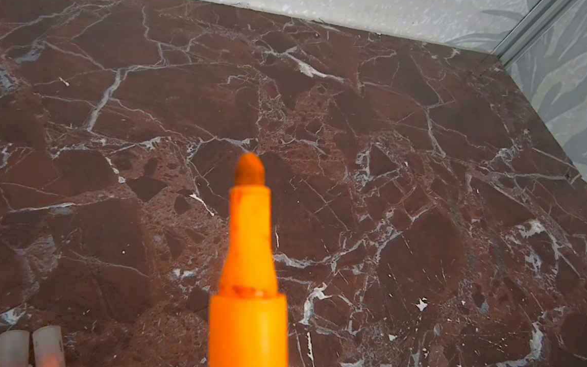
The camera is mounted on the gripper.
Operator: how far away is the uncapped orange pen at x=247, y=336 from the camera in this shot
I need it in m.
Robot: Depth: 0.057 metres.
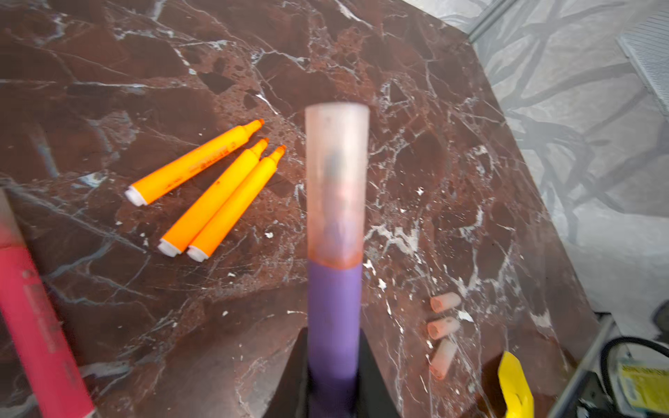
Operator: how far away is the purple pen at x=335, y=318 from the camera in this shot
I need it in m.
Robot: Depth: 0.061 metres.
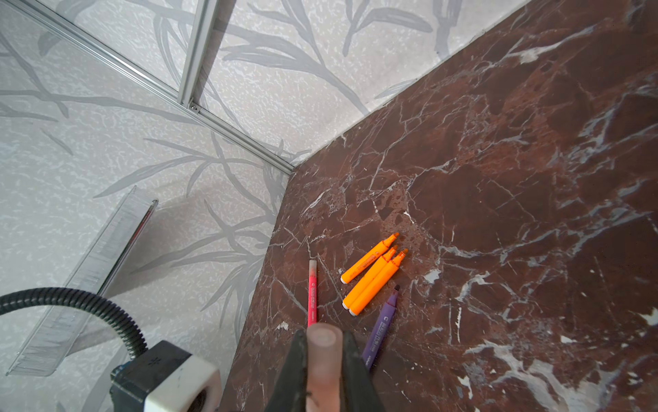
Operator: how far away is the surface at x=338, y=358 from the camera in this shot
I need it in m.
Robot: Depth: 0.081 metres.
